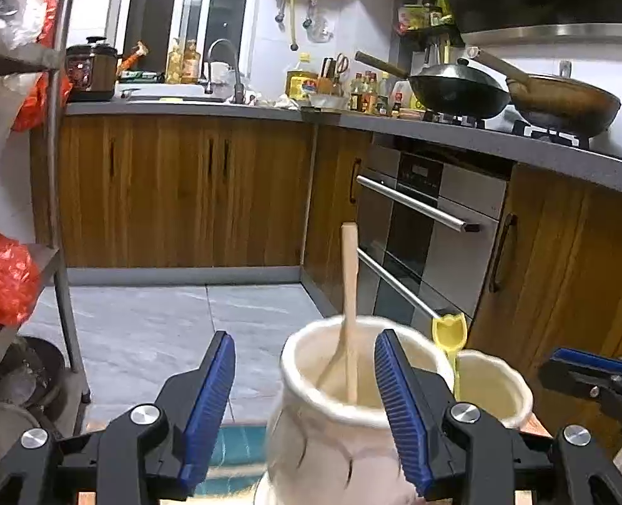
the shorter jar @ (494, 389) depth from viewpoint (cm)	23.4
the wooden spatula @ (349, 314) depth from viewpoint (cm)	20.5
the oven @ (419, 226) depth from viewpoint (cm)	90.6
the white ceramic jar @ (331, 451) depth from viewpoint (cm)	15.2
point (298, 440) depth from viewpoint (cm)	16.1
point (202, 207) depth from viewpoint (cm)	152.9
